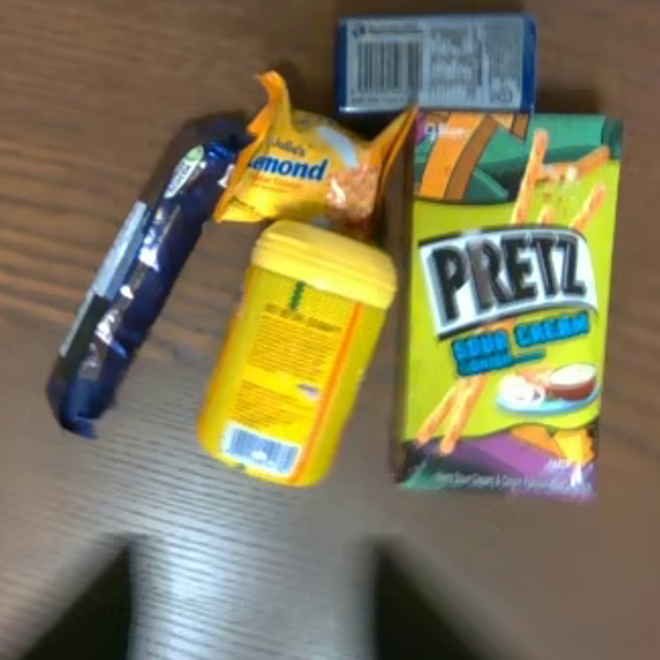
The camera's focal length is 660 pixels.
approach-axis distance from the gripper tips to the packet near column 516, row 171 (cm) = 18.7
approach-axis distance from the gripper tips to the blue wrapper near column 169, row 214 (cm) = 19.0
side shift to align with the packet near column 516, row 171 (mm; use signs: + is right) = 104
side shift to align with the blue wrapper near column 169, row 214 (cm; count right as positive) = -3.2
